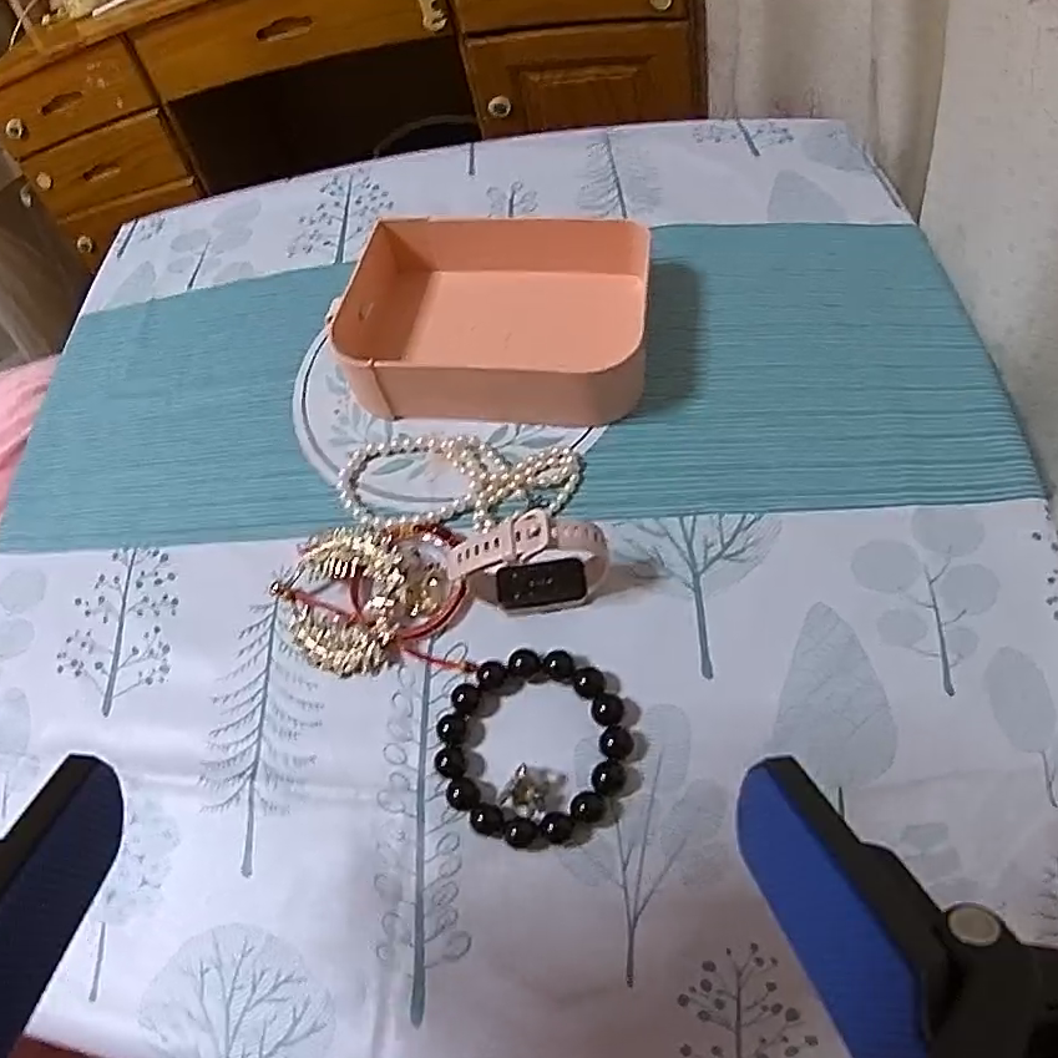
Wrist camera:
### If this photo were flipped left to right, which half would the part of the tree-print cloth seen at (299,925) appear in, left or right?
Right

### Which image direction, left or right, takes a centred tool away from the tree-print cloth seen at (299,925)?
Right

